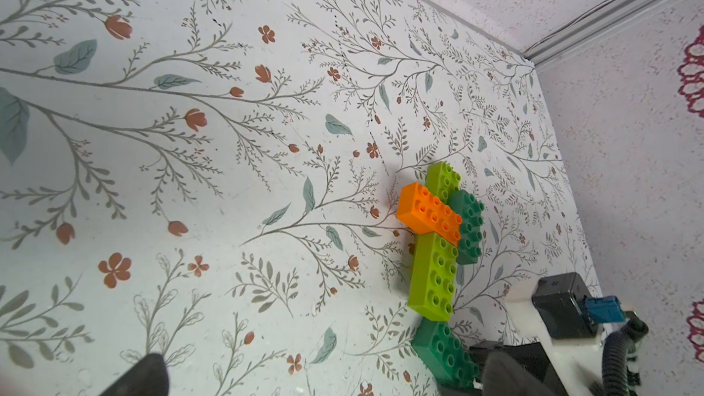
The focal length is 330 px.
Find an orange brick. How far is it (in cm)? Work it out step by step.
Pixel: (430, 214)
Endpoints: (400, 194), (458, 241)
Apparent size = sqrt((458 - 400)^2 + (241 - 194)^2) = 75 px
Real size: about 7.1 cm
Distance from the camera = focal length * real size / apparent size = 330 * 7.1 / 75 = 31.2 cm
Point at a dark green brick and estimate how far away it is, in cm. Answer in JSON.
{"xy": [469, 222], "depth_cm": 33.2}
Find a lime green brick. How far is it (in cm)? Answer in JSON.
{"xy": [433, 279], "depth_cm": 28.4}
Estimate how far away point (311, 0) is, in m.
0.342
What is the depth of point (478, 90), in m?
0.508
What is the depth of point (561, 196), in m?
0.577
